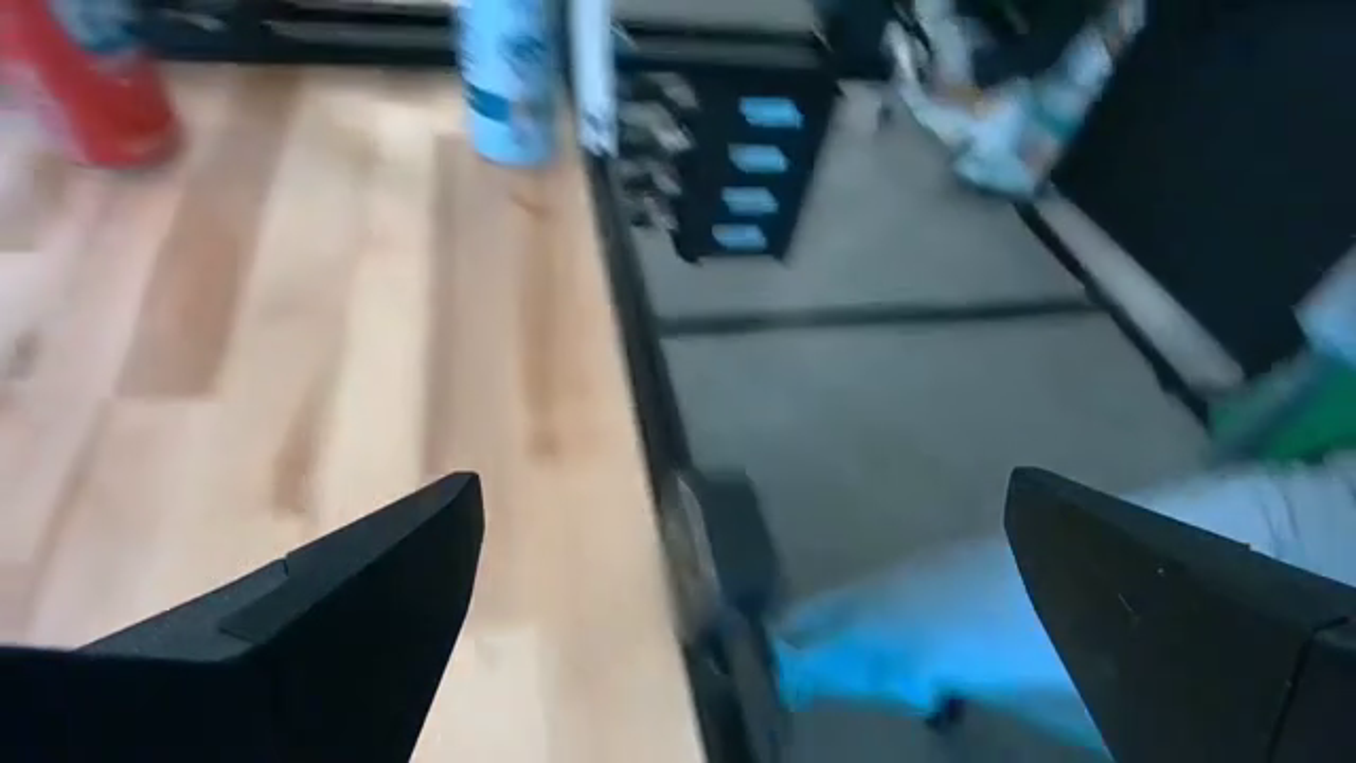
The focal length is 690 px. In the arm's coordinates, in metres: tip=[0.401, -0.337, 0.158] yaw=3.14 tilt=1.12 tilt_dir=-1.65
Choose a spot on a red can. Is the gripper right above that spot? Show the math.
Red can: at (81, 75)
Spot straight below the gripper: below the image
Offset right in the image ≈ -0.306 m
Offset up in the image ≈ 0.295 m
Image right, in the arm's axes = (cos(yaw), sin(yaw)) = (cos(3.14), sin(3.14)) = (-1.000, 0.002)
Image up, in the arm's axes = (-sin(yaw), cos(yaw)) = (-0.002, -1.000)
Move = offset right * image right + offset up * image up = -0.306 * (-1.000, 0.002) + 0.295 * (-0.002, -1.000) = (0.305, -0.296) m
Target = tip + move = (0.401, -0.337) + (0.305, -0.296) = (0.706, -0.633) m
Length of the move = sqrt(0.305^2 + (-0.296)^2) = 0.425 m
Lined up (within 0.02 m)? 0.425 >= 0.02, so no
